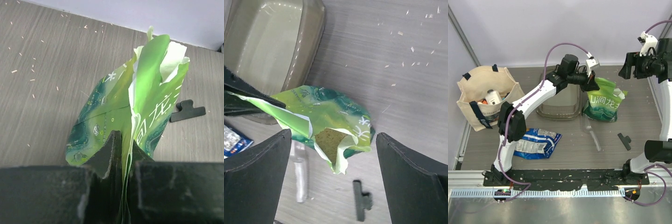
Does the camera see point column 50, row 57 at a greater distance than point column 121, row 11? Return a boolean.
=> false
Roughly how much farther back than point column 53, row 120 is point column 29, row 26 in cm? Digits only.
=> 8.5
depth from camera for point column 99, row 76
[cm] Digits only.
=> 44.6
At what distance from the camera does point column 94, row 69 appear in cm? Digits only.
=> 45.2
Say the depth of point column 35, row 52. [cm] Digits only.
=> 44.8
